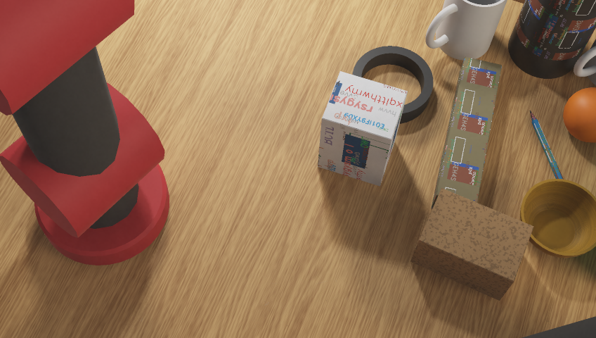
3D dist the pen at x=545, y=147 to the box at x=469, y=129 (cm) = 10.1
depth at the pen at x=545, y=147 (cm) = 95.5
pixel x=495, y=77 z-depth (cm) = 96.5
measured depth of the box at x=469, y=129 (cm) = 93.0
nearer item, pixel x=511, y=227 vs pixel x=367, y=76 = pixel x=511, y=227
